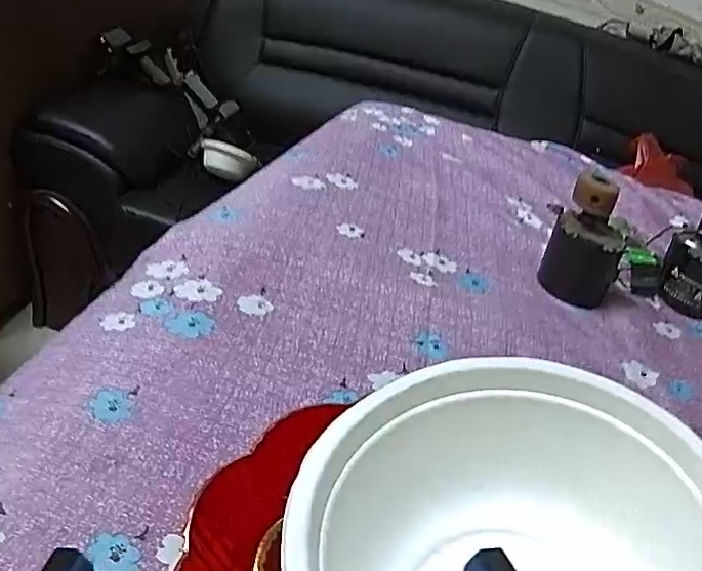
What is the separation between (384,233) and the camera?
0.486 meters

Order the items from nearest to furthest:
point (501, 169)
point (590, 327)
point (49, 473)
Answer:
1. point (49, 473)
2. point (590, 327)
3. point (501, 169)

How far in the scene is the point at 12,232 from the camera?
132.1cm

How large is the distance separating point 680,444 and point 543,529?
2.35 inches

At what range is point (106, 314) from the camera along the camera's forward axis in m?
0.344

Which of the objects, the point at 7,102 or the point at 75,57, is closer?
the point at 7,102

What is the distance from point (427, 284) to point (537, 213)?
205mm

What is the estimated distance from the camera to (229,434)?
0.936 ft

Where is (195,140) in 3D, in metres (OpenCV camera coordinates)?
(-0.329, -0.321, 1.322)

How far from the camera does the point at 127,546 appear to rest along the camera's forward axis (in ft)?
0.732

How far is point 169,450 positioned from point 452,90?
1360 mm

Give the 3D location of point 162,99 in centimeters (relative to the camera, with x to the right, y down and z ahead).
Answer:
(-41.1, -43.0, 134.1)

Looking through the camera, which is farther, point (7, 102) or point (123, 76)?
point (123, 76)

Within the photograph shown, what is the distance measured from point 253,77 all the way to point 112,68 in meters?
0.349

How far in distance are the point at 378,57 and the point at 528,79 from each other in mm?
364

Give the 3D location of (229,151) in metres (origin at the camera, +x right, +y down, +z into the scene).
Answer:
(-0.244, -0.280, 1.265)

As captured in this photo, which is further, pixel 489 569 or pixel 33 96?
pixel 33 96

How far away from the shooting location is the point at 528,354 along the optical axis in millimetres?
386

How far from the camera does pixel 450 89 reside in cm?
146.9

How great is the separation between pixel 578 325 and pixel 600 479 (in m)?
0.239

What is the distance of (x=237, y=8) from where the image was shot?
152.5cm

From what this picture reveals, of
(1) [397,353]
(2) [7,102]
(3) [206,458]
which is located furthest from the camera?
(2) [7,102]

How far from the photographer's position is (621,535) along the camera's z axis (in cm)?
20.3
